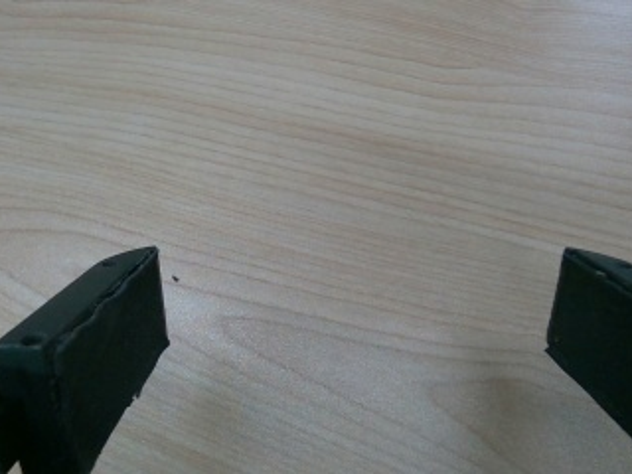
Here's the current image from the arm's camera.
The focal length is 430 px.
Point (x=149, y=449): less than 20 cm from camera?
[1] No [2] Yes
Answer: 2
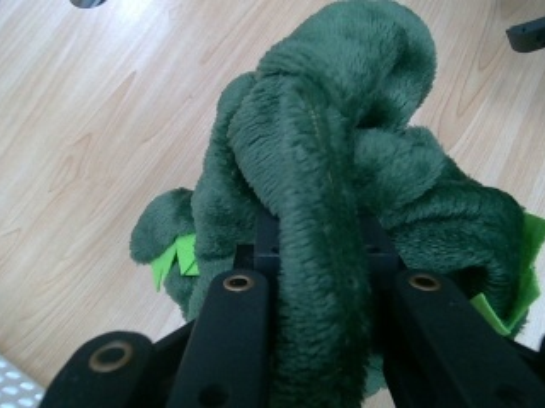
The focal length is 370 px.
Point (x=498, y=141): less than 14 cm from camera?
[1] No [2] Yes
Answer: 1
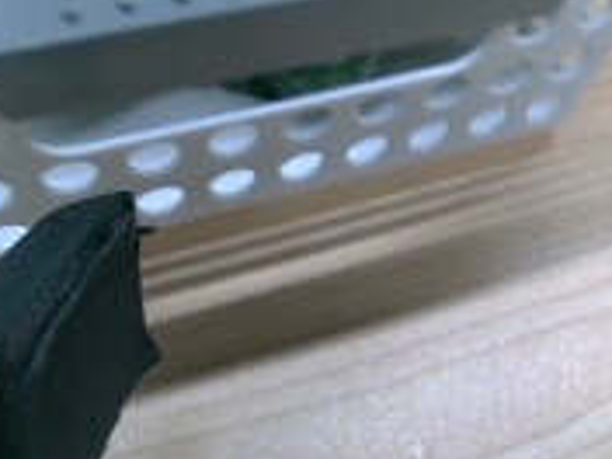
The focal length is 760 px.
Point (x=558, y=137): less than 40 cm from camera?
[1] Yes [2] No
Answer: 1
